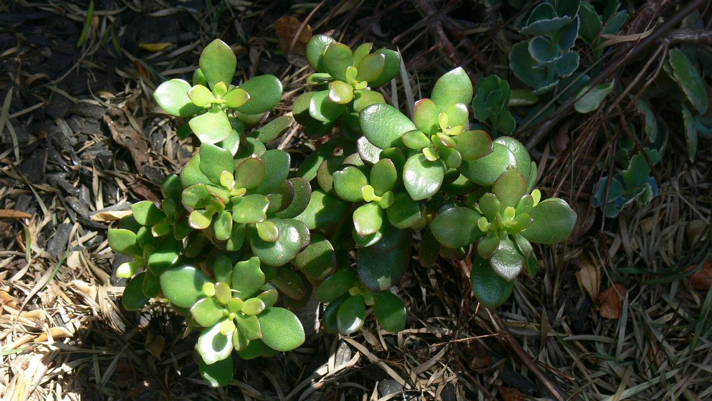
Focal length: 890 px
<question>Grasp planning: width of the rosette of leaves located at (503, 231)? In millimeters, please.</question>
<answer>approx. 66 mm</answer>
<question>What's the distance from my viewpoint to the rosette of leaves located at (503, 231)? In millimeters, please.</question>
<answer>approx. 494 mm</answer>
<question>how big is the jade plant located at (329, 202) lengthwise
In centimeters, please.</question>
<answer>approx. 24 cm</answer>
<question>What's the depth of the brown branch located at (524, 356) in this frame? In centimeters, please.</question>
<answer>approx. 63 cm</answer>
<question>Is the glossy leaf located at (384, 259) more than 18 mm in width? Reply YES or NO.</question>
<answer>YES</answer>
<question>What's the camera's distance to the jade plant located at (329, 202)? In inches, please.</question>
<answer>approx. 21 in</answer>
